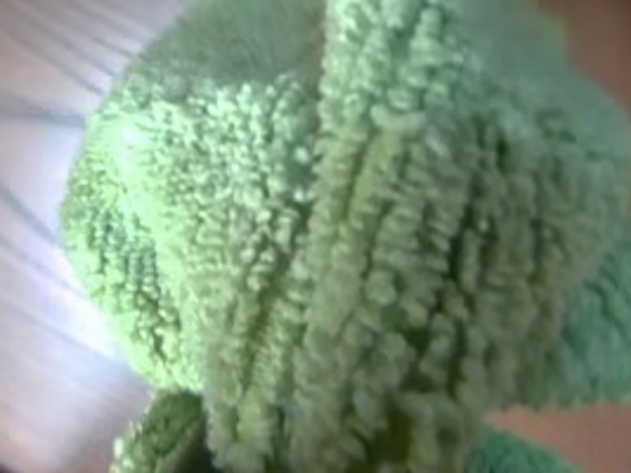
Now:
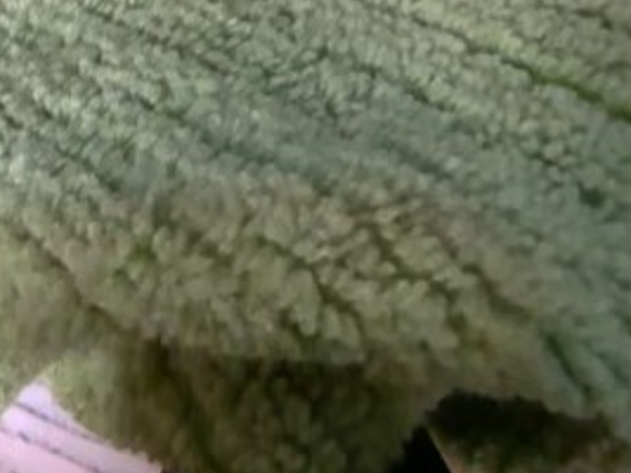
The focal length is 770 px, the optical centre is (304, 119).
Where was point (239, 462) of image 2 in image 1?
on the gripper
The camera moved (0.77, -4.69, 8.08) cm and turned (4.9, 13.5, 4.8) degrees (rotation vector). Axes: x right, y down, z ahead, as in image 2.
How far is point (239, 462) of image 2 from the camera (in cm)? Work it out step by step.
Match in image 1: it moves with the camera, so can't triangulate
Estimated depth ≈ 6.3 cm
